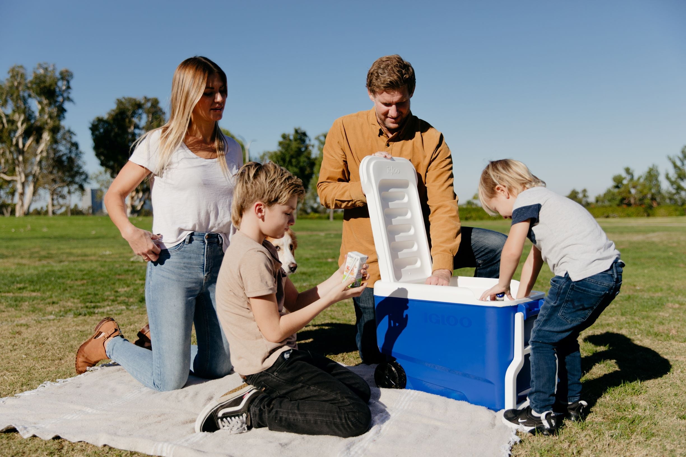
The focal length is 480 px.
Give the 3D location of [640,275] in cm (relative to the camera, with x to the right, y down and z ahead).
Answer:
(553, 88, 896)

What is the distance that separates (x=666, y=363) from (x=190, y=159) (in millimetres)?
3897

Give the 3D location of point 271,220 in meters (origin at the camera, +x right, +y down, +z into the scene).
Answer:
(-0.41, -0.05, 2.74)

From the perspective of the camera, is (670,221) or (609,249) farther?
(670,221)

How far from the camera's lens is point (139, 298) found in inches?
276

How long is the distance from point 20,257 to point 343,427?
1409 cm

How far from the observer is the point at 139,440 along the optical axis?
2.39 metres

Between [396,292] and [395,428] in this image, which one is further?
[396,292]

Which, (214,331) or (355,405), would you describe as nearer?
(355,405)

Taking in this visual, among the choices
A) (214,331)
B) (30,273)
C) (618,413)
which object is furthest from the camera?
(30,273)

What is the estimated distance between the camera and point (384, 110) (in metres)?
3.49

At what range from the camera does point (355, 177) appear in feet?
12.7

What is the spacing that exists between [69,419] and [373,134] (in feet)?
9.01

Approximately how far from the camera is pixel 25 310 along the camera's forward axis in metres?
5.95

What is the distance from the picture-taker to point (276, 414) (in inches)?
101

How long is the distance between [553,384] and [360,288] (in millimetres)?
1163

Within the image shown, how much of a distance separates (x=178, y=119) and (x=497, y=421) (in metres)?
2.73

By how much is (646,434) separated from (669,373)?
4.26ft

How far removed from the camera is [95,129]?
168 feet

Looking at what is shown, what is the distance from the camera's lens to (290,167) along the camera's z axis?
4872 cm

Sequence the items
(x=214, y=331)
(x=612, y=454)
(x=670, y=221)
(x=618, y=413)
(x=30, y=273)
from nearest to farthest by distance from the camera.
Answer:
(x=612, y=454) → (x=618, y=413) → (x=214, y=331) → (x=30, y=273) → (x=670, y=221)

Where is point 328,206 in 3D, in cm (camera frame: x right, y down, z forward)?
(-12, -18, 388)

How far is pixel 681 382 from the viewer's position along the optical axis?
3.30m
